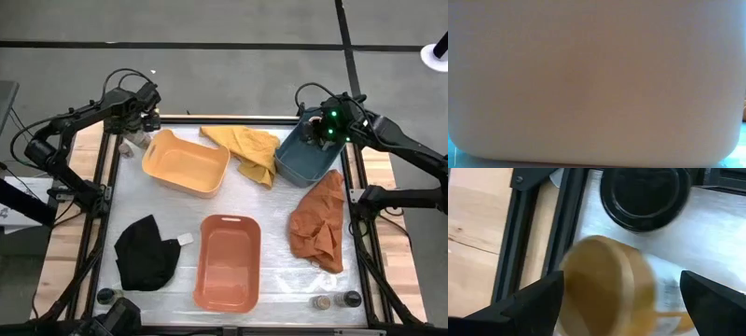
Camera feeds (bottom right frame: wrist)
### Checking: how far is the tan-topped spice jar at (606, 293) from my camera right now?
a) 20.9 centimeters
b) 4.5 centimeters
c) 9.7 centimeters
c

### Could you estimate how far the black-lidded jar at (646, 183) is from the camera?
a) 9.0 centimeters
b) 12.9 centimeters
a

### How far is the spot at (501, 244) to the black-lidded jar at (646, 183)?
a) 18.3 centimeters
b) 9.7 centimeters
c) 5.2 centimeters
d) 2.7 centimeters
a

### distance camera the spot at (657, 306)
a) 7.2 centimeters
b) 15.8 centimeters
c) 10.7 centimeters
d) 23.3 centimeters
c

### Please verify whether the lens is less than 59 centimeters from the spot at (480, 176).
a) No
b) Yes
b

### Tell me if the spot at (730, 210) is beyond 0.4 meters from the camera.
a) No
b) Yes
a

